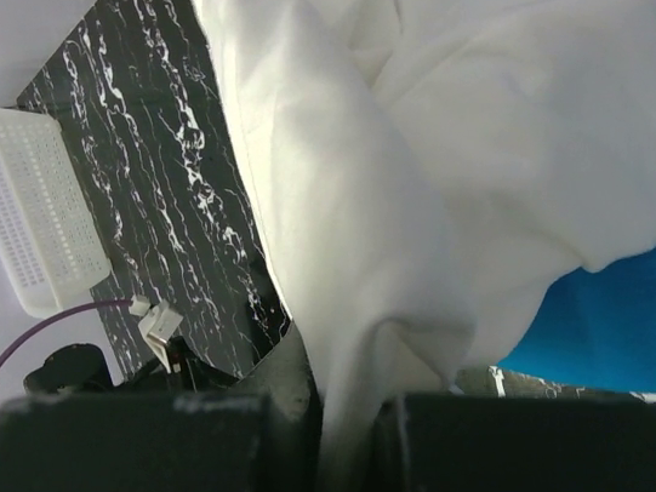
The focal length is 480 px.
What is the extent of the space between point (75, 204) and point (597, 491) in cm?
88.3

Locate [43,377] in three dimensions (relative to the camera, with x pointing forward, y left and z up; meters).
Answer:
(0.457, 0.270, -0.124)

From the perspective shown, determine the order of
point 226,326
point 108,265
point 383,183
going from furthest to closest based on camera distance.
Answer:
point 108,265
point 226,326
point 383,183

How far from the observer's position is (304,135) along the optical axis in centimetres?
9.6

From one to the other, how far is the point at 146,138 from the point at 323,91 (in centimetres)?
57.8

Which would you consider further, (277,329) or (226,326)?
(226,326)

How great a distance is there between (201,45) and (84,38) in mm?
267

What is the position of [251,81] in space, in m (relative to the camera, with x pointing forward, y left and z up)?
(0.108, 0.017, 0.037)

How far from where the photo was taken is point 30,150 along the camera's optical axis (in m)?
0.74

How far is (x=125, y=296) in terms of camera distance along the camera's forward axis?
0.83 meters

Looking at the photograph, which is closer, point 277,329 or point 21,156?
point 277,329

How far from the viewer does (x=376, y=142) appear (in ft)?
0.30

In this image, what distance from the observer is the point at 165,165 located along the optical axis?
60.4cm

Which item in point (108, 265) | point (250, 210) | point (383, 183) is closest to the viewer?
point (383, 183)

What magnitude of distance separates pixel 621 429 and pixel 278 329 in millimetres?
531

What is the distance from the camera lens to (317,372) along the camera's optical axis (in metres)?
0.09

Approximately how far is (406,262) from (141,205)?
663 mm

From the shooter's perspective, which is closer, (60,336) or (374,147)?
(374,147)

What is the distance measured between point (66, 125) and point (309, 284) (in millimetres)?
819

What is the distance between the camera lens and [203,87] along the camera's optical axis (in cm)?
50.5

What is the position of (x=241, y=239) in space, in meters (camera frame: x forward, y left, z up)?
(0.542, 0.097, 0.008)

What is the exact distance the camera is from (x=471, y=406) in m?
0.03

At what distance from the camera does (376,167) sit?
0.09 meters
